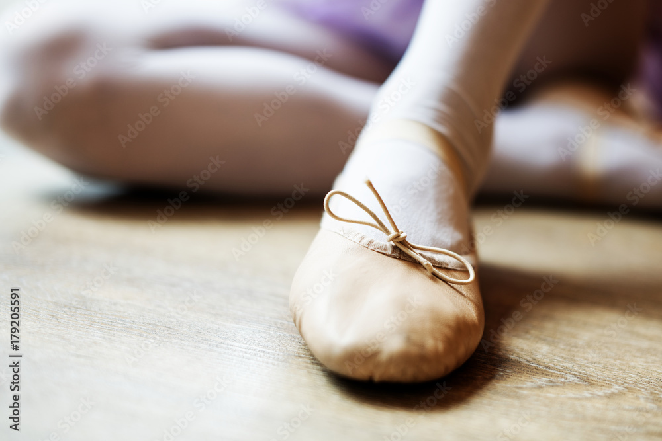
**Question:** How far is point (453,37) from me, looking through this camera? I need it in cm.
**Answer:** About 36.8 cm.

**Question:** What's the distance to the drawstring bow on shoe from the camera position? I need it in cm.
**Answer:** About 30.0 cm.

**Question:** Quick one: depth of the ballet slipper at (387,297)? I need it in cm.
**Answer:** About 28.2 cm.

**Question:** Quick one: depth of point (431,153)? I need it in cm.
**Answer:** About 34.7 cm.

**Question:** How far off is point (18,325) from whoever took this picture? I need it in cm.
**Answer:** About 30.3 cm.

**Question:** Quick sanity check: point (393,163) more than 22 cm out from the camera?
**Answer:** Yes.

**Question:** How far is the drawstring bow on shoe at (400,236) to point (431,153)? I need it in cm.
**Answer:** About 6.1 cm.

